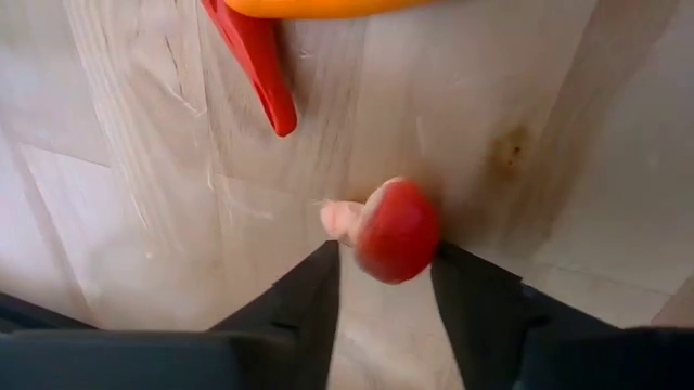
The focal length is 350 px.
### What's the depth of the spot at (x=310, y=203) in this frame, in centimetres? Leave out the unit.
11.1

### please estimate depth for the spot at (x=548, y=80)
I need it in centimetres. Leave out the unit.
7.6

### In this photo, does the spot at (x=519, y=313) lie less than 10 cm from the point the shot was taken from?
Yep.

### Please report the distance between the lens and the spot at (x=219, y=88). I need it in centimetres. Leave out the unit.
10.0

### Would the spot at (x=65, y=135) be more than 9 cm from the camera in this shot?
Yep.

